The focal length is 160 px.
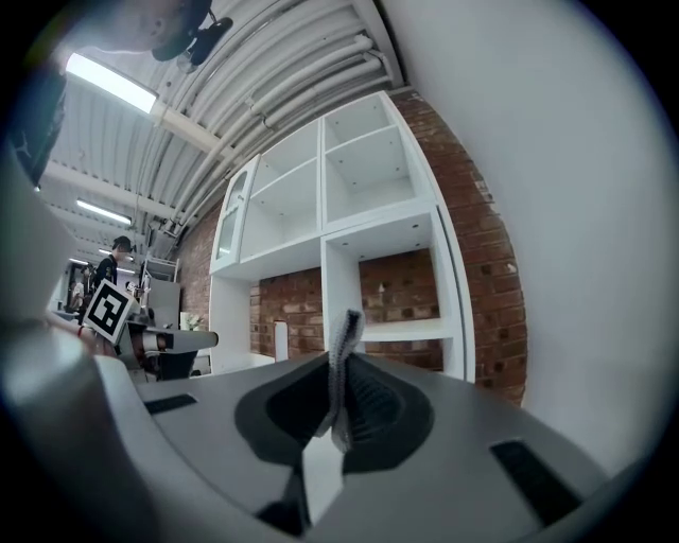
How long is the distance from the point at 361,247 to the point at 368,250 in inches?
1.59

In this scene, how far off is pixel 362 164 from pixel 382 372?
657mm

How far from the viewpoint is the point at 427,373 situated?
69 millimetres

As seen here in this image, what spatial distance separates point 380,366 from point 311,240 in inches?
15.49

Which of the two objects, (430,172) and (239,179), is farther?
(239,179)

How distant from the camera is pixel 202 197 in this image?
171.0cm

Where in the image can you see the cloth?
(346, 338)

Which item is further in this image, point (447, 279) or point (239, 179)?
point (239, 179)

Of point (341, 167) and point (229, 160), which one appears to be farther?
point (229, 160)

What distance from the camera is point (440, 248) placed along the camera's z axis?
274 mm

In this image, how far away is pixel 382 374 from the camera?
75 mm

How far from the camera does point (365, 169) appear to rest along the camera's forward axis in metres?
0.559

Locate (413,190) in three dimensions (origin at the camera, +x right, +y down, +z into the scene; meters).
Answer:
(0.283, -0.323, 0.555)

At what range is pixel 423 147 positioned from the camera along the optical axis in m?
0.648

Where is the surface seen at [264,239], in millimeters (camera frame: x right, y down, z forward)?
(-367, -160, 715)

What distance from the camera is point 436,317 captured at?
510 millimetres

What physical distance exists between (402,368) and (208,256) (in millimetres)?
2078

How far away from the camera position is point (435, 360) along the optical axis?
0.478 metres
